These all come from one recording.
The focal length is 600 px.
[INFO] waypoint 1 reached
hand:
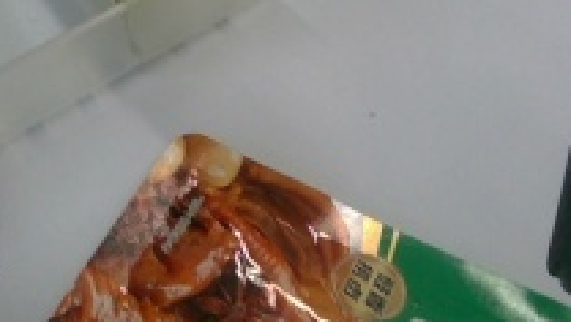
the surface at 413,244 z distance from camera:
8.7 in
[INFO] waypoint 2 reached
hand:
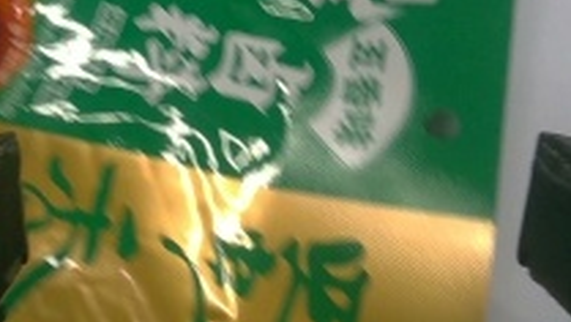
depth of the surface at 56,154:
5.9 in
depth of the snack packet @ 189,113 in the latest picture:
6.0 in
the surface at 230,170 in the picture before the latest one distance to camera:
9.2 in
